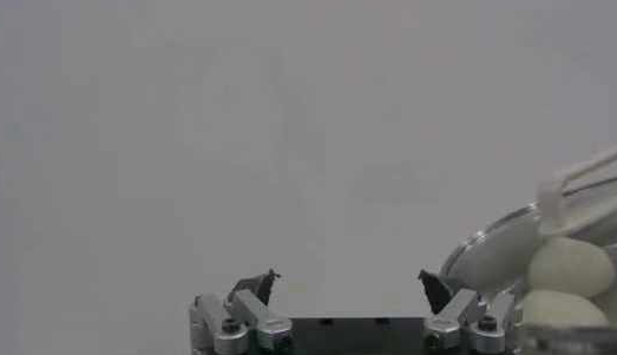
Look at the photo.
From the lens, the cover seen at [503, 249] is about 15.8 inches away.
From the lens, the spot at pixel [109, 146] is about 25.0 inches away.
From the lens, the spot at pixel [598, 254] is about 14.1 inches away.
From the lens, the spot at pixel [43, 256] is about 25.9 inches away.
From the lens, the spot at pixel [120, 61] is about 24.6 inches away.
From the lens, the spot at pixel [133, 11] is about 24.2 inches away.
